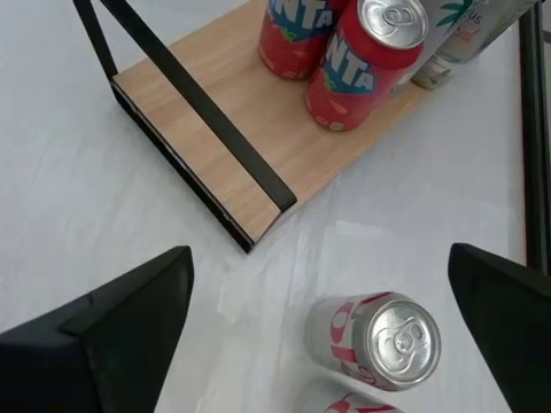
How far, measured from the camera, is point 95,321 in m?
0.07

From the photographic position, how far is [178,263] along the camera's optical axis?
9.5cm

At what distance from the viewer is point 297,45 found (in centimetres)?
31.9

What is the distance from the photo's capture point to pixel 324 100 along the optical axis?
32.6 centimetres

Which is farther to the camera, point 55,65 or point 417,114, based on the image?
point 417,114

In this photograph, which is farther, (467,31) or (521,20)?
(521,20)

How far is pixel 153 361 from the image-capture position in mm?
83

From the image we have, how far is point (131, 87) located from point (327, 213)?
0.725 feet

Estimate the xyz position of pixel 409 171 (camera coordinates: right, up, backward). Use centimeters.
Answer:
(15.3, 4.0, -42.2)

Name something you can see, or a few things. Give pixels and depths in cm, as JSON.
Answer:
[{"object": "silver can", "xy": [385, 340], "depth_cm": 24.4}]

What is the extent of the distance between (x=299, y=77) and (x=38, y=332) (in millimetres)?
339

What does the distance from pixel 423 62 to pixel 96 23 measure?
263mm

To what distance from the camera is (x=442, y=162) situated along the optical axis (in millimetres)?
434

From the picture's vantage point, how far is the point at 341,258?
0.38 metres

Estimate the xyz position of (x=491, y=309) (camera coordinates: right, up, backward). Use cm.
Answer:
(5.1, -2.4, -8.7)

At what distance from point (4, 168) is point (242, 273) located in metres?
0.23

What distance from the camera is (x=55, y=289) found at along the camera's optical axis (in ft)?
1.05

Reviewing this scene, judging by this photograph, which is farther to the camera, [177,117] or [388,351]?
[177,117]
